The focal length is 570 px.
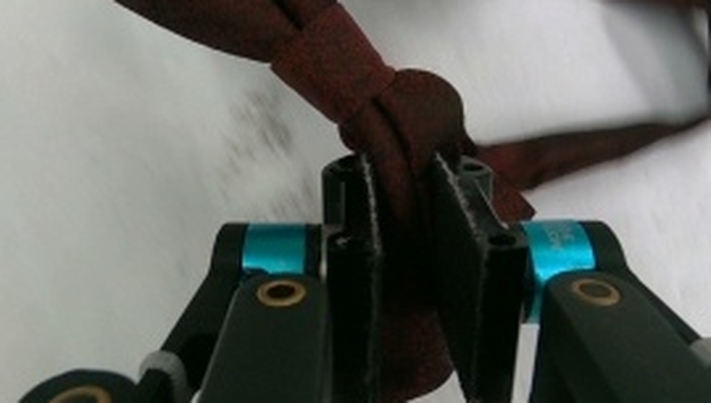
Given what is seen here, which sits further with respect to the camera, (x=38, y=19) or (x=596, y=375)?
(x=38, y=19)

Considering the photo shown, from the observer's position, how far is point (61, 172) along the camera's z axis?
0.145 m

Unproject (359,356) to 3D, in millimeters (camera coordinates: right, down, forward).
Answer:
(1, 22, 81)

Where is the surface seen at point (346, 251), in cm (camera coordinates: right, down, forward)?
(-0.1, 0.7, 7.7)

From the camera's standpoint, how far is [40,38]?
15.1cm

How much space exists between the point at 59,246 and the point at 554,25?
0.141 meters

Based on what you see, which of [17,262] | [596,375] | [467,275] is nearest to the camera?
[596,375]

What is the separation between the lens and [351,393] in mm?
83

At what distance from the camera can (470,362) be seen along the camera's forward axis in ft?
0.269

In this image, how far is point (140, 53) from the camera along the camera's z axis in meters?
0.151

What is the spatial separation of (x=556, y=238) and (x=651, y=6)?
0.109m

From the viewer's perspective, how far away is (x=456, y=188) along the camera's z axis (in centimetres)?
8.8

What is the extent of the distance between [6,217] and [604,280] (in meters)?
0.138

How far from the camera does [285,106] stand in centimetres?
14.8

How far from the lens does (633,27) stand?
0.154 metres

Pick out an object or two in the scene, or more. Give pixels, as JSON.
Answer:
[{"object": "bow tie", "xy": [364, 90]}]

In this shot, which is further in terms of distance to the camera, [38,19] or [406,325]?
[38,19]

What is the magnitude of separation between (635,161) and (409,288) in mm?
84
